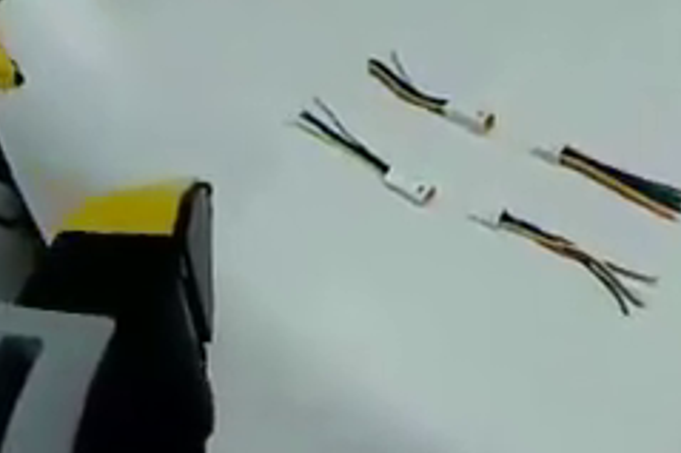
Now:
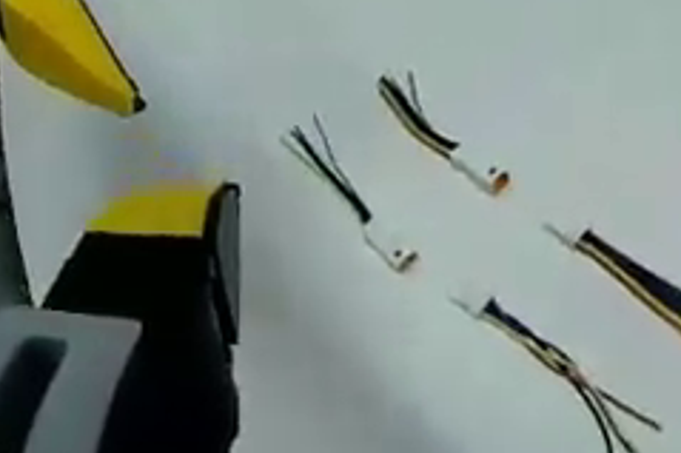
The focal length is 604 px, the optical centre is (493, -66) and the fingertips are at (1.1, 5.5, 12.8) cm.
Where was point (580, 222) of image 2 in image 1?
[559, 143]
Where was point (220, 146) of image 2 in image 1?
[230, 137]
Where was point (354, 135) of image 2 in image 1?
[357, 108]
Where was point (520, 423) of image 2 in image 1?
[548, 299]
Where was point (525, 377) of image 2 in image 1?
[542, 263]
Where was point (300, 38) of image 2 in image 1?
[285, 36]
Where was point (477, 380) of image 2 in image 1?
[503, 270]
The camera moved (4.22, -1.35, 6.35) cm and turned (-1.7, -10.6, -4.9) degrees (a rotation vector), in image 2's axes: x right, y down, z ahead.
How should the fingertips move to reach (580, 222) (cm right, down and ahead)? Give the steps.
In image 1: (559, 143)
Lens distortion: too large to triangulate
Depth ≈ 21.9 cm
Right of the camera ≈ 3.5 cm
Down from the camera ≈ 11.5 cm
Offset = (right, down, depth) - fingertips = (3.5, 11.5, 21.9) - (1.1, 5.5, 12.8) = (2.4, 6.0, 9.1) cm
Between the fingers? no
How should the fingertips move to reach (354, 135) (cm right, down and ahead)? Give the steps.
In image 1: (357, 108)
Lens distortion: large, but it has little effect on this depth
With the camera's turn undone = (357, 108) rotated by (1.7, 10.6, 4.9) degrees = (458, 77)
Disparity in x = 458 - 354 = 104 px
Pixels from centre = 458 - 493 = -35 px
Depth = (focal length · move right - pixels from centre · move ahead) / disparity = (604 · 4.22 - (-35) · 6.35) / 104 = (2548.88 - (-222.25)) / 104 = 2771.13 / 104 = 26.6 cm
Right of the camera ≈ -6.5 cm
Down from the camera ≈ 9.4 cm
Offset = (right, down, depth) - fingertips = (-6.5, 9.4, 26.6) - (1.1, 5.5, 12.8) = (-7.6, 3.9, 13.8) cm
Between the fingers? no
